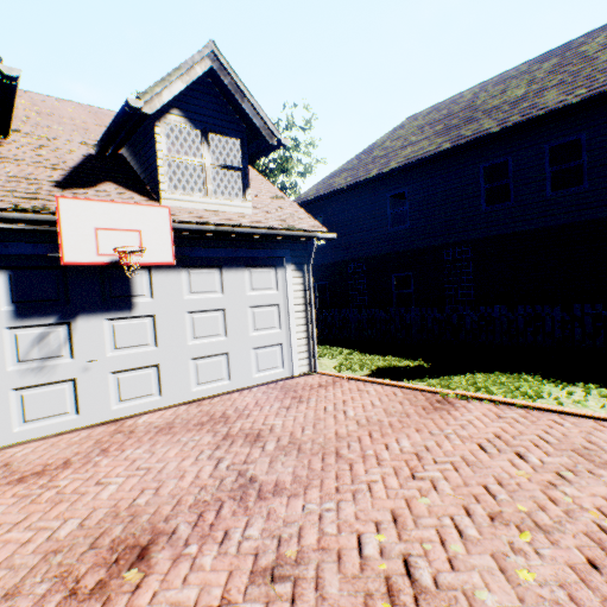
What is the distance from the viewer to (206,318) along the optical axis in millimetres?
7672

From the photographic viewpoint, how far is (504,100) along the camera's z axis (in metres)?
15.2

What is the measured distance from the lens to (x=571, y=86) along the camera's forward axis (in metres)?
12.7

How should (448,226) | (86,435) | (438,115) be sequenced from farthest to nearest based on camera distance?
(438,115) > (448,226) > (86,435)

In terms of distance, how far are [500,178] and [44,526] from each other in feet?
51.1

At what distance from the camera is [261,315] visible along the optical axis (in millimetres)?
8598

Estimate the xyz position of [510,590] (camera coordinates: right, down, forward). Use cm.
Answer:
(139, 195, 261)

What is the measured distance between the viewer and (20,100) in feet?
30.2

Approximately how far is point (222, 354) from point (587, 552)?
632 cm

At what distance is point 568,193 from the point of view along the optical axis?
39.9ft

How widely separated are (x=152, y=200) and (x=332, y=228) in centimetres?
1311

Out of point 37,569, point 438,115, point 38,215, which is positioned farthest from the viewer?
point 438,115

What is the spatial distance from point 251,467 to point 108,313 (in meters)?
3.80

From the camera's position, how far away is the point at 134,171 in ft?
26.8

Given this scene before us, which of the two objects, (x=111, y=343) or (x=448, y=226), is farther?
(x=448, y=226)

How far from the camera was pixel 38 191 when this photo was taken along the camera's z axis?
19.7ft

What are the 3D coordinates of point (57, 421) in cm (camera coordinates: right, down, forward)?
(-396, 189, 586)

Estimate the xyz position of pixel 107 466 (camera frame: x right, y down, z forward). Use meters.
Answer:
(-2.55, 2.10, 4.75)

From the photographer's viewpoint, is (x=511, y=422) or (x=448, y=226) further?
(x=448, y=226)

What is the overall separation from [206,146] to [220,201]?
1.14 m

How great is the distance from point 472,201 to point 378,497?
43.0 feet

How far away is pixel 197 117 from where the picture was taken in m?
7.88

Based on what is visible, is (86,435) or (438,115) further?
(438,115)
